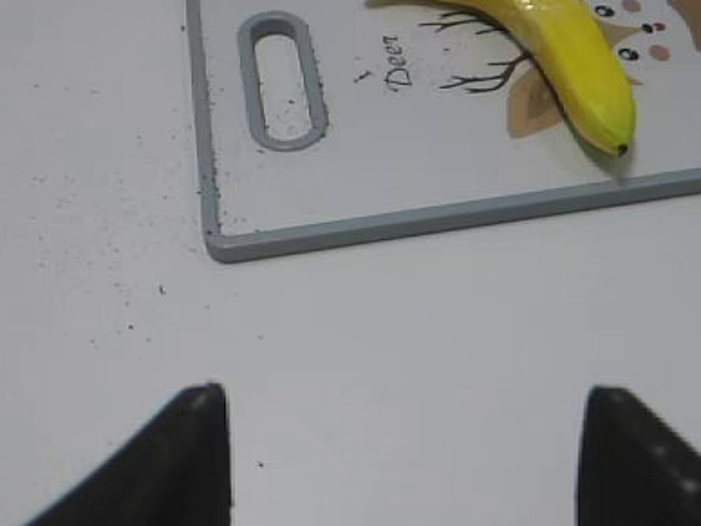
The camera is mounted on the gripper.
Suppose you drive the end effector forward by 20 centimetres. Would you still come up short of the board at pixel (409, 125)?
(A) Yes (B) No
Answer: A
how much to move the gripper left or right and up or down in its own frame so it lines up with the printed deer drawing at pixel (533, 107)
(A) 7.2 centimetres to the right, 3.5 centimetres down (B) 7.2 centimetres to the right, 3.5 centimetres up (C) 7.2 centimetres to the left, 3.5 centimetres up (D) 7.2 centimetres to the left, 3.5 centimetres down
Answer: A
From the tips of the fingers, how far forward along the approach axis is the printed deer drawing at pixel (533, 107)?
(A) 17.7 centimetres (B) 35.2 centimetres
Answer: B
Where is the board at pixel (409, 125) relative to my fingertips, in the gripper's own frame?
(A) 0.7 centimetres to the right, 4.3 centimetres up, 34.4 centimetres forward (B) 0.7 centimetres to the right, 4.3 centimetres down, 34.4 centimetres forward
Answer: B
